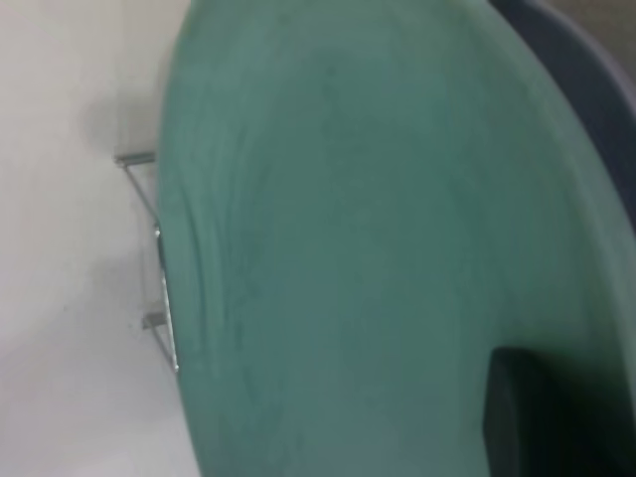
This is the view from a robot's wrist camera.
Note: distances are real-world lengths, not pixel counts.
**Measure the straight-line distance from the point at x=65, y=371 to the point at x=552, y=436.**
0.280m

**How far from the camera would you say the point at x=65, y=371 is?**
0.316m

**How far is the point at x=173, y=45 from where the picture was taken?**
0.303m

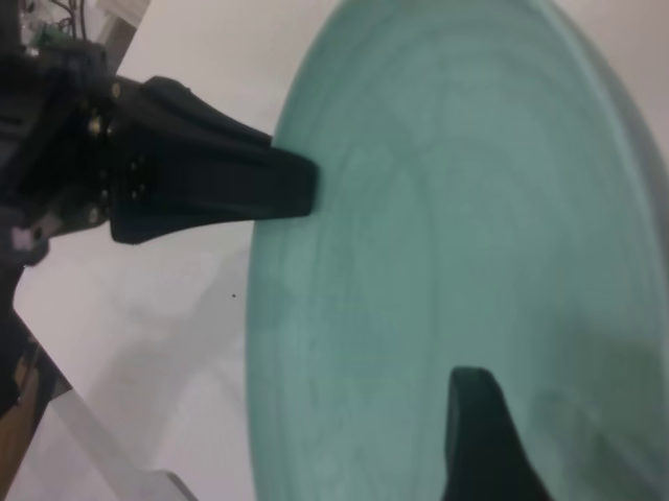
**Measure the straight-line distance from the point at x=210, y=359 to the point at x=169, y=267.**
0.112m

**How far from the camera would you say the point at x=70, y=416 is?**
0.885m

**How far is the point at x=210, y=359 from where the picture was taken?**
0.472m

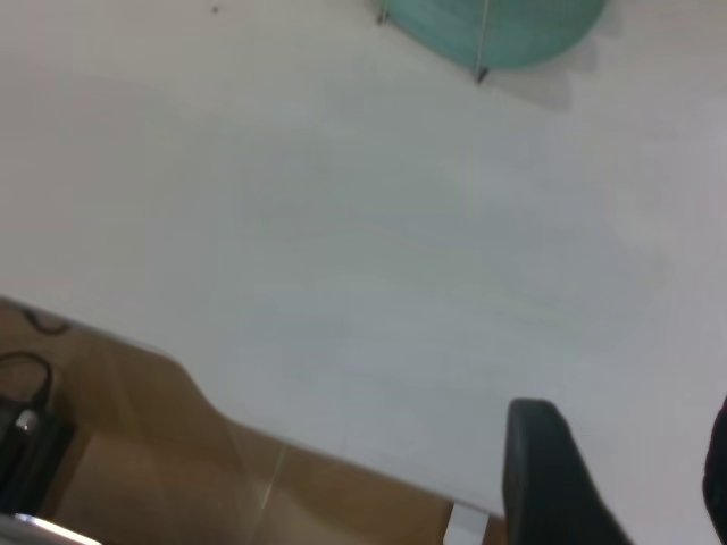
**Measure the straight-line distance from the point at x=67, y=233 to the point at x=414, y=483.**
0.266m

**How far from the camera would you say the point at x=67, y=233 is?**
0.443m

**How far is the point at x=414, y=483 from where the picture was taken?**
0.399m

